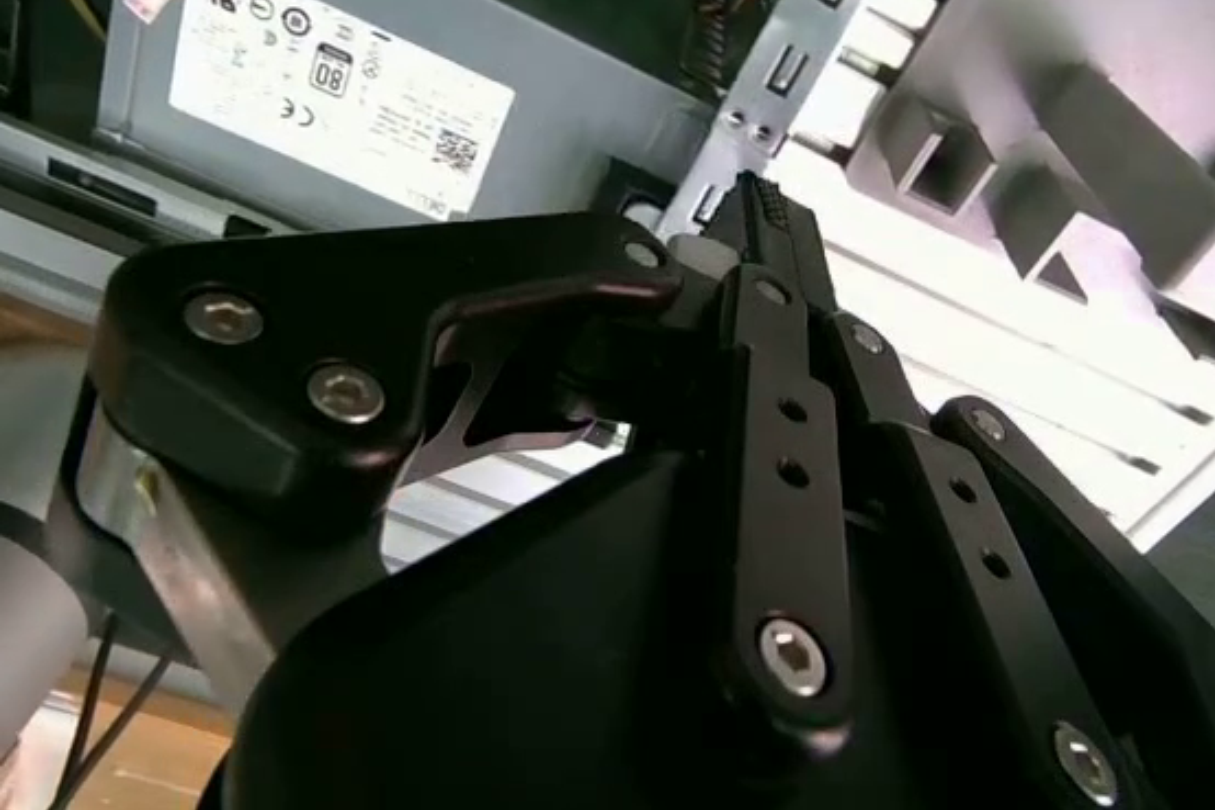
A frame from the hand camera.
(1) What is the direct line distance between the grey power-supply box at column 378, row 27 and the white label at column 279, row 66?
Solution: Roughly 28 mm.
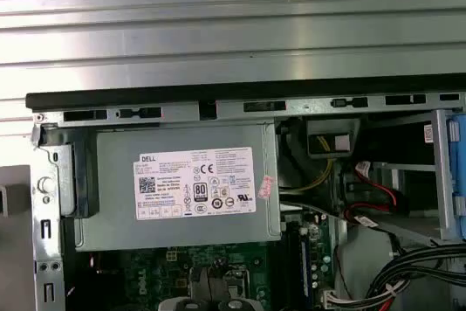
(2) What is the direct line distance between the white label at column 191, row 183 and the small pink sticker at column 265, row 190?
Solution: Roughly 48 mm.
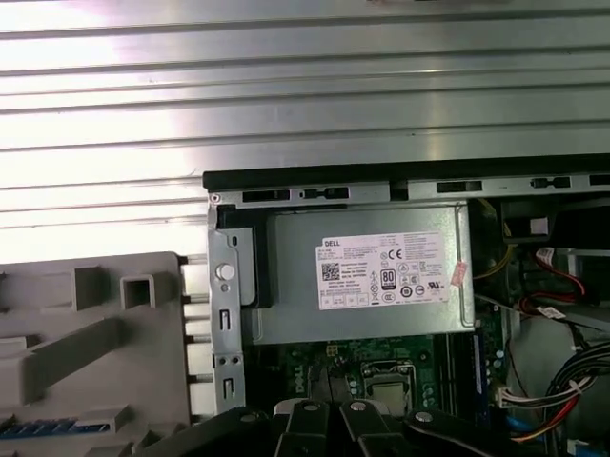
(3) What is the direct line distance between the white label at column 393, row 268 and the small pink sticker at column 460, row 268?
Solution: Roughly 41 mm.
